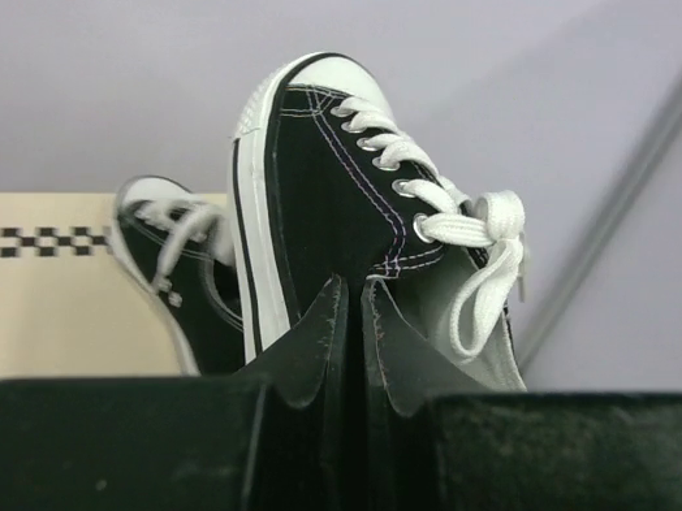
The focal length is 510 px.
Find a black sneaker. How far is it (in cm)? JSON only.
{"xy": [336, 193], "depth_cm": 16.9}
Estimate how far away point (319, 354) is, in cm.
8.9
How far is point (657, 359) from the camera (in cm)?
79.0
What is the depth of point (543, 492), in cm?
3.0
